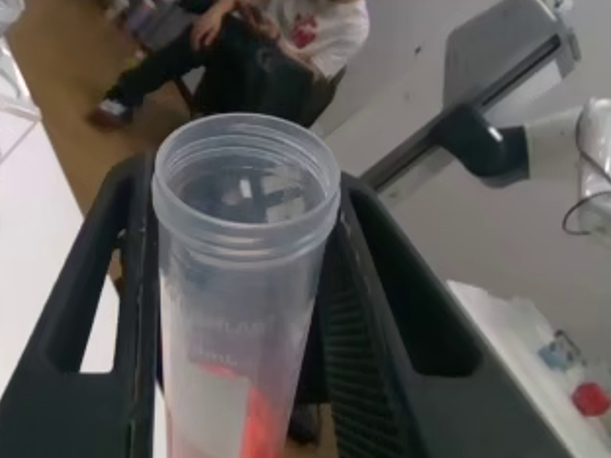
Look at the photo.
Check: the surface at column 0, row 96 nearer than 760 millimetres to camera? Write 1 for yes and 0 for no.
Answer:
1
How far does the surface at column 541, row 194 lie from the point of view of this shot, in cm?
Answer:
299.1 centimetres.
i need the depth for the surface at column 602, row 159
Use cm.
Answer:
150.6 centimetres.
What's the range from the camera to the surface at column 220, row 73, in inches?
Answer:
95.1 inches.
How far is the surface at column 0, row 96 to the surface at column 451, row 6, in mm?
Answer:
3184 millimetres.
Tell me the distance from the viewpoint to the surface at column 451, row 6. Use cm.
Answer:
322.7 centimetres.
